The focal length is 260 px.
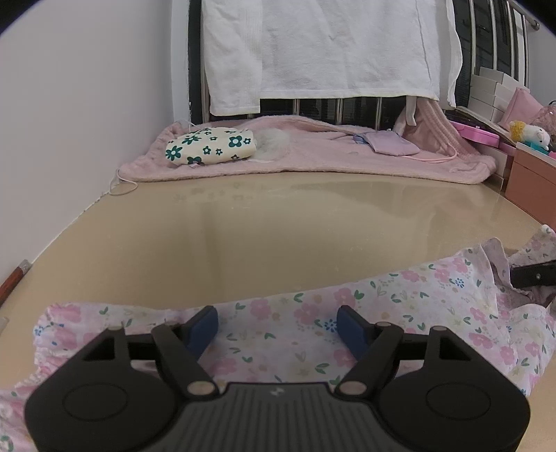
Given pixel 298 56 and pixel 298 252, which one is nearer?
pixel 298 252

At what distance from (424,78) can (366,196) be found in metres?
0.505

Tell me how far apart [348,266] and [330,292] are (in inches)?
2.05

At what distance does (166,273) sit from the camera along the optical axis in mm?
208

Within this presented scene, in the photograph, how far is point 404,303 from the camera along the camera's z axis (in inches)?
6.38

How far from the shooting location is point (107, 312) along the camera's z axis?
0.467ft

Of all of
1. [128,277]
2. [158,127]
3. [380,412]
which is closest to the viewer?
[380,412]

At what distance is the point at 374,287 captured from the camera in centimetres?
17.6

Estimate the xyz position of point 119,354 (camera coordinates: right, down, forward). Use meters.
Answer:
(-0.052, 0.033, 0.069)

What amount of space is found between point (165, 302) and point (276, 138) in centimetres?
38.8

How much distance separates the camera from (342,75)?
55.8 centimetres

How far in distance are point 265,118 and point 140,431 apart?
2.228 feet

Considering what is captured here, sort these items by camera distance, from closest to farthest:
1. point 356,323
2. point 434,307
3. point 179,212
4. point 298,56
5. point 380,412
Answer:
point 380,412
point 356,323
point 434,307
point 179,212
point 298,56

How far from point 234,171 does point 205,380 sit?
39.8 cm

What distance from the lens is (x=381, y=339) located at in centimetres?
8.5

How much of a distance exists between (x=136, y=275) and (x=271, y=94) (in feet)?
1.915

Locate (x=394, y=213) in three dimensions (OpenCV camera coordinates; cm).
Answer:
(15.0, -5.1, 30.9)

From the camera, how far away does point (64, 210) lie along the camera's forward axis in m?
0.279

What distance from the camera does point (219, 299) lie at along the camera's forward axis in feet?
0.606

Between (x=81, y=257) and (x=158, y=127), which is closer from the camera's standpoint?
(x=81, y=257)

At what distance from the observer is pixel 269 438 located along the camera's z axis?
45mm

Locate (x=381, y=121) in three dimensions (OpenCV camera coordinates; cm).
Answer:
(32.2, -41.1, 68.9)

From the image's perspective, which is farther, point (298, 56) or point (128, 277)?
point (298, 56)
